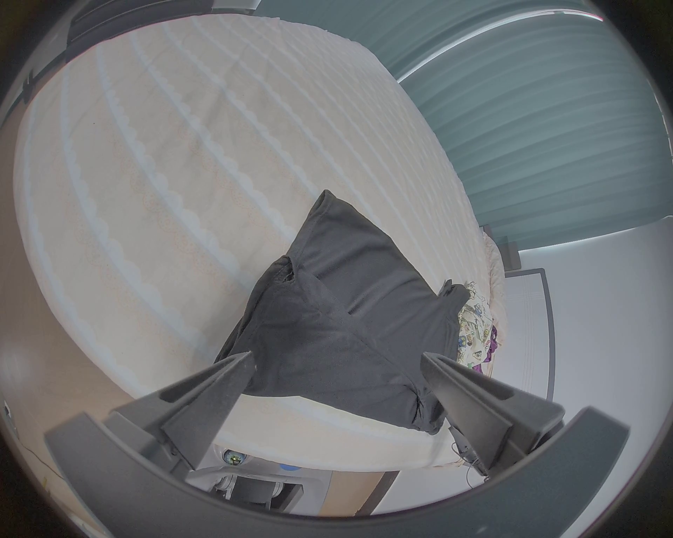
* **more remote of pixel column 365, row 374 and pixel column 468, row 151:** pixel column 468, row 151
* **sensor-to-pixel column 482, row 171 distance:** 42 inches
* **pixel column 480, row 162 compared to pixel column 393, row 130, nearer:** pixel column 393, row 130
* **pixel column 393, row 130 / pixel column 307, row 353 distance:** 25 inches
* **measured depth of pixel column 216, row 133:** 7 inches
